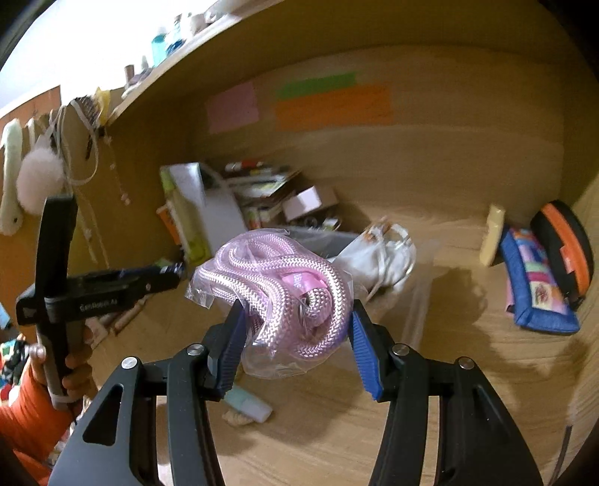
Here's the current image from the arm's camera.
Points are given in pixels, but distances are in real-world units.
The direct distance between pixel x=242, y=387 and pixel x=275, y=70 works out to 19.0in.
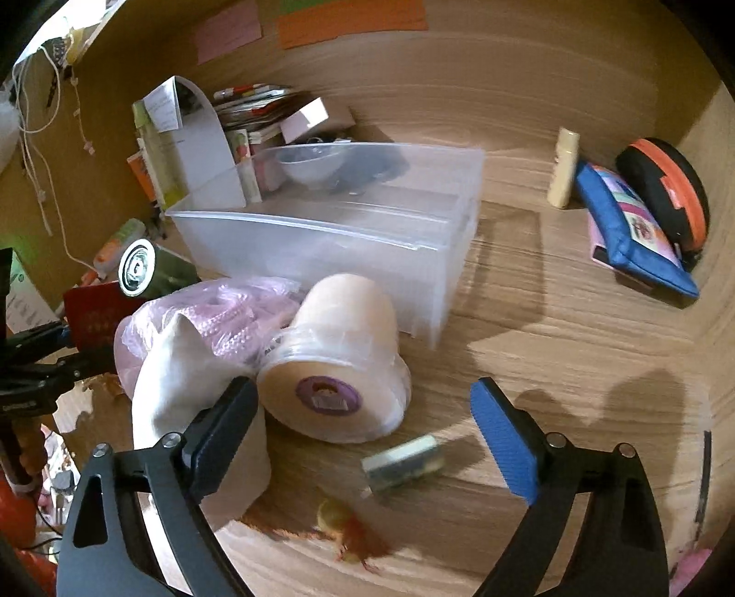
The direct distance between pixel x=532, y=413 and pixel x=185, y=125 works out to 19.2in.
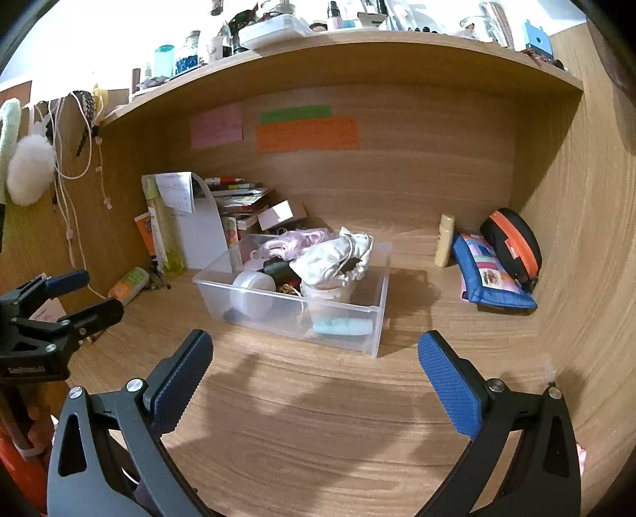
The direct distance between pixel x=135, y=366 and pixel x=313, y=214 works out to 17.0in.
